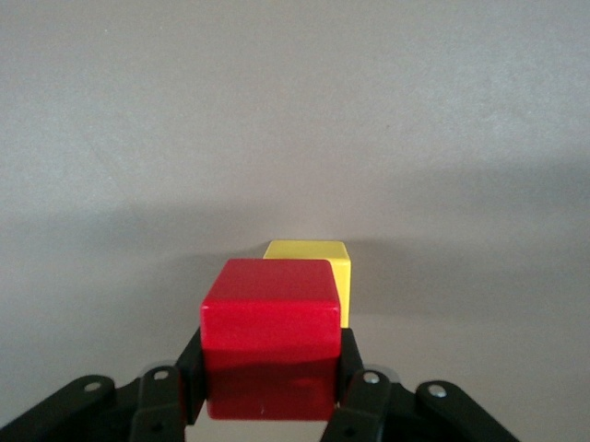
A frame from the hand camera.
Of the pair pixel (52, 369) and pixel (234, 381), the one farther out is pixel (52, 369).
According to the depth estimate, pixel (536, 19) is 8.6 inches from the camera.
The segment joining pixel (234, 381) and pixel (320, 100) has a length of 7.0 inches.
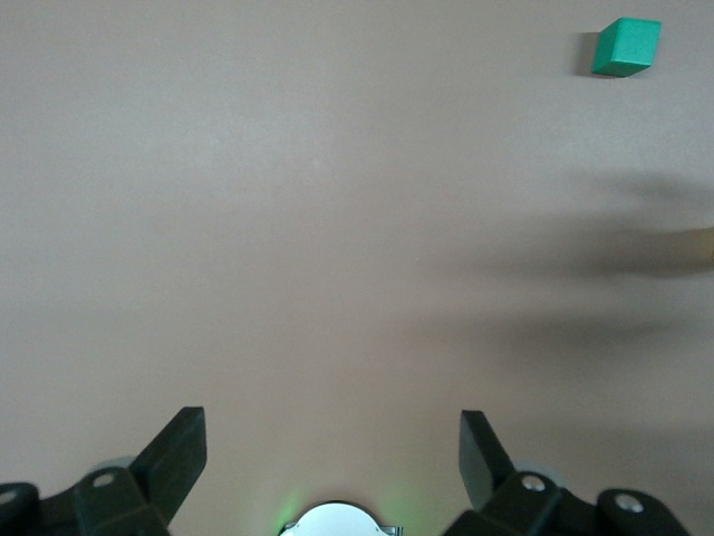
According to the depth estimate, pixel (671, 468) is 25.9 inches from the camera.
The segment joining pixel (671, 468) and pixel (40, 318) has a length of 38.8 inches.
